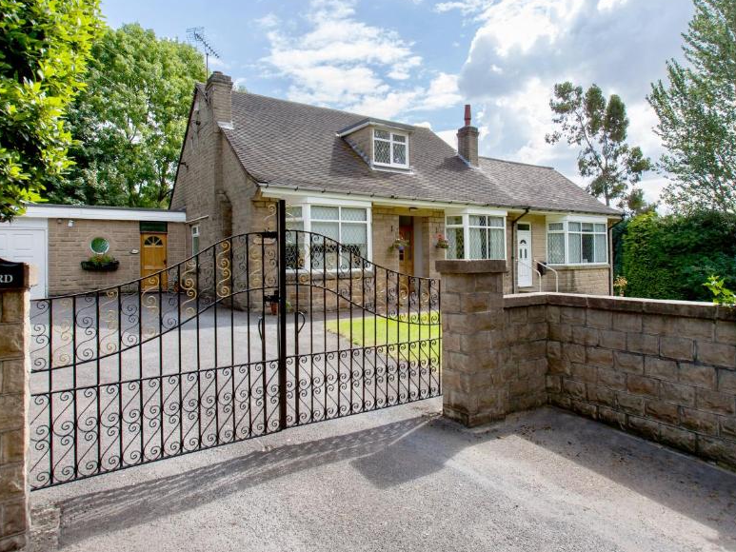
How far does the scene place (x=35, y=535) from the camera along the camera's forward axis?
271 centimetres

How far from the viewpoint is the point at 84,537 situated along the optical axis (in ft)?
8.94

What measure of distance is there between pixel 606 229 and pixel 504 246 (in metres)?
7.15

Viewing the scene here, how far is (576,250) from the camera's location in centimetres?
1902

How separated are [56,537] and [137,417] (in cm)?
186

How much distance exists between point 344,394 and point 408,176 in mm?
10663

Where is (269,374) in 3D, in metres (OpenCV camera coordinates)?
(-1.39, 1.38, 6.17)

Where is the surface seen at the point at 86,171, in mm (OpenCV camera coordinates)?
(-13583, -5036, 20530)

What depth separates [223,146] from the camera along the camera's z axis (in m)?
13.2

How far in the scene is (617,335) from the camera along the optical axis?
4.56 meters

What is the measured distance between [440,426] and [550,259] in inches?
612

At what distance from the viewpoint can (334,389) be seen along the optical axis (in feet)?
18.9

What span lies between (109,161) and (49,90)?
2198 cm

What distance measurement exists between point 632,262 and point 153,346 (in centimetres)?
1621

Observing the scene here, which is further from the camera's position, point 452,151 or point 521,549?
point 452,151

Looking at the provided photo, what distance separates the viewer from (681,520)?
313 centimetres

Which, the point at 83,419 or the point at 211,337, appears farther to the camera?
the point at 211,337

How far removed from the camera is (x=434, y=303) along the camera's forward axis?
1300 centimetres

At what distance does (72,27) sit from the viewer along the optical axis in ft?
9.20

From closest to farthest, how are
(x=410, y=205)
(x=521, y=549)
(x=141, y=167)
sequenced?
(x=521, y=549) < (x=410, y=205) < (x=141, y=167)

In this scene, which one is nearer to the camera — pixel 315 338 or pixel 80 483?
pixel 80 483

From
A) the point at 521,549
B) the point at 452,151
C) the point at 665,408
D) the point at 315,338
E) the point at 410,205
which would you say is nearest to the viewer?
the point at 521,549

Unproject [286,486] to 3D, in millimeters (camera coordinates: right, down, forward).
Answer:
(-635, 1623, 3395)
